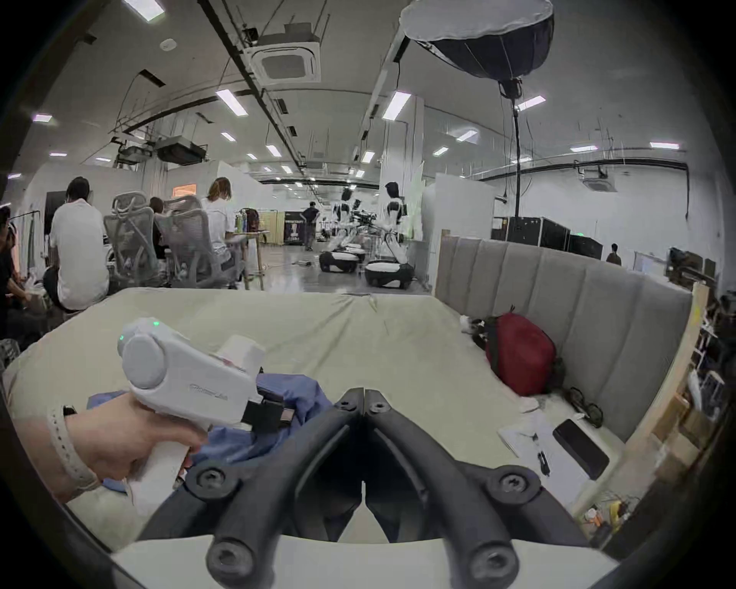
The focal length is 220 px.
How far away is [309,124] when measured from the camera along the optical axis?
18.673 feet

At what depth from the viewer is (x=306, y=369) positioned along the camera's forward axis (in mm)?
495

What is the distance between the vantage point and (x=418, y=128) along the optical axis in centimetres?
493.2

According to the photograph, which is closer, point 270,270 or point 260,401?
point 260,401

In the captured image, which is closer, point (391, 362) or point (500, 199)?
point (391, 362)

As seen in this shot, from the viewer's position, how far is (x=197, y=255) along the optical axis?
3.907 feet

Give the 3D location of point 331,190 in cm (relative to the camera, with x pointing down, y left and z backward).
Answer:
(-365.5, 128.9, -699.5)

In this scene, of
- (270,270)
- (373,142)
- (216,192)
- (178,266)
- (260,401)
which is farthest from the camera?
(373,142)

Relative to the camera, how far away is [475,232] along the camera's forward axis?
2.971 m

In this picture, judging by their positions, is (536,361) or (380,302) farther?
(380,302)

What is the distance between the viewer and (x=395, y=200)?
2867mm

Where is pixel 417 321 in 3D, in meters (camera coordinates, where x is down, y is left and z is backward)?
(0.107, -0.195, -0.839)

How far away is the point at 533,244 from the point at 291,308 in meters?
4.036

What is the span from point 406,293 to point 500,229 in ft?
9.273

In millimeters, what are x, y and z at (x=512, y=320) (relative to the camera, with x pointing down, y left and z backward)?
(73, -403, -521)

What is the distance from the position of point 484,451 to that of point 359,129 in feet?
25.357

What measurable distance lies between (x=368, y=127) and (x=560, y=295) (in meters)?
7.191

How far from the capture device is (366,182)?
7.080m

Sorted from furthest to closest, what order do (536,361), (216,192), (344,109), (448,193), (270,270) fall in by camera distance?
(344,109), (270,270), (448,193), (216,192), (536,361)

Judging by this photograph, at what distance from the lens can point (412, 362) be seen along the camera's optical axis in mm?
566

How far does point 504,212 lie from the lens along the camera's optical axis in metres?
6.302

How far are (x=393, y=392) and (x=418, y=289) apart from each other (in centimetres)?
286.5

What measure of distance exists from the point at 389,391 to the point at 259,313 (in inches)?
23.28
